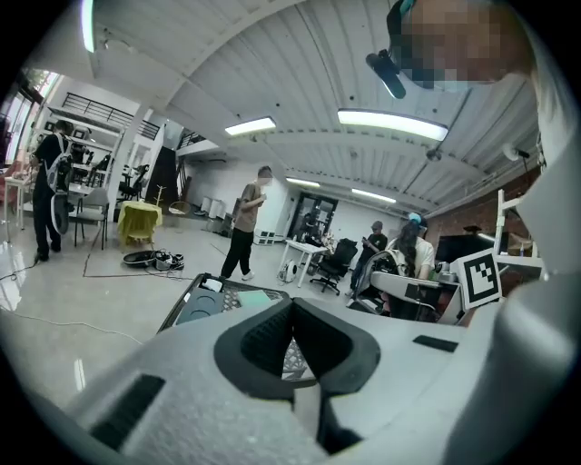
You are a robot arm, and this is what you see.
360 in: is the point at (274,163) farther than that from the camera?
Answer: No.
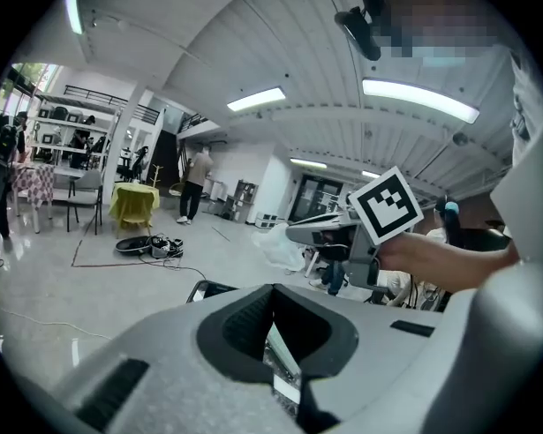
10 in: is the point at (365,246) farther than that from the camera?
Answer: No.
